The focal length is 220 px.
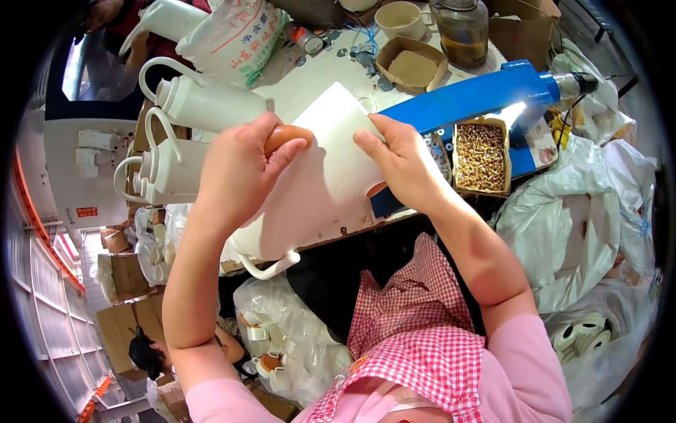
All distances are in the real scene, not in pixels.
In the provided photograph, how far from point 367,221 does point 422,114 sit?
10.74 inches

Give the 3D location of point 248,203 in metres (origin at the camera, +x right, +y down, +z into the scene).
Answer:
(-0.084, -0.015, 0.189)

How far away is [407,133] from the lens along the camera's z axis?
0.648ft

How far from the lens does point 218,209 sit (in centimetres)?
17.4

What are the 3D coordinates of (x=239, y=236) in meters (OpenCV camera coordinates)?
(-0.161, 0.027, 0.328)

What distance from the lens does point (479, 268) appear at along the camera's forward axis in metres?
0.236

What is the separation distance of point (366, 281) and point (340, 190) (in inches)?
14.73

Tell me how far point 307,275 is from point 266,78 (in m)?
0.664

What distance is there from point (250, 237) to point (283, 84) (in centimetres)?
51.7

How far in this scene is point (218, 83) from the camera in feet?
1.468

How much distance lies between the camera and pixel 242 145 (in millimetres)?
167

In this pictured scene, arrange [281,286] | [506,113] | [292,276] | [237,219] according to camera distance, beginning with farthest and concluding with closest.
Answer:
1. [281,286]
2. [292,276]
3. [506,113]
4. [237,219]

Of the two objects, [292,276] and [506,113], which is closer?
[506,113]

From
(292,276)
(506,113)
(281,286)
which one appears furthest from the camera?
(281,286)

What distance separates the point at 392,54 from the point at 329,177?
0.366m

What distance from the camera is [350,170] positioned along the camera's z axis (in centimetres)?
25.2

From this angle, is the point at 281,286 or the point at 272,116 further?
the point at 281,286

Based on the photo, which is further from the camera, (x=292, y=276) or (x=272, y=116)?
(x=292, y=276)

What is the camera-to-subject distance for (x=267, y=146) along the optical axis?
0.193 m

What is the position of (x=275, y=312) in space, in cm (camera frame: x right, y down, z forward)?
(-19.5, 28.9, 61.2)

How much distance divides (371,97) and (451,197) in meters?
0.351

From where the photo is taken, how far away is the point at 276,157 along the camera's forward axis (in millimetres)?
201

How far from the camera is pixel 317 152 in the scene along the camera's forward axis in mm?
241
